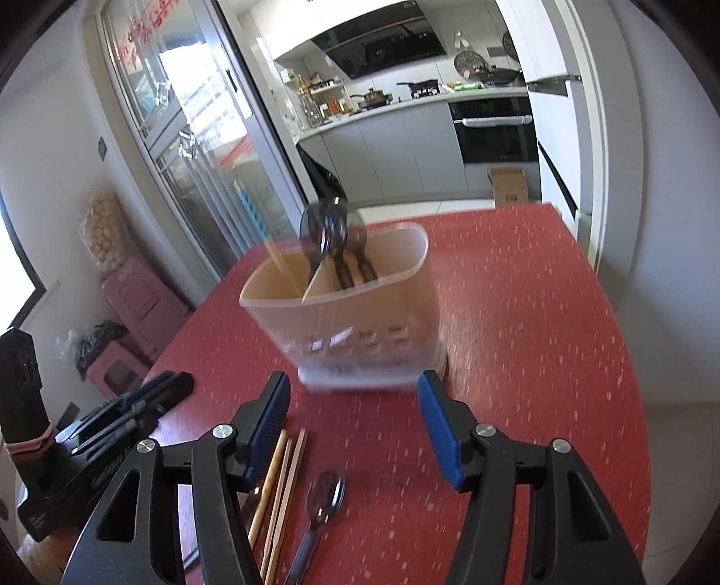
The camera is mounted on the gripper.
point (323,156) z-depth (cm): 205.0
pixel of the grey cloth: no grey cloth in view
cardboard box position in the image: (509,185)
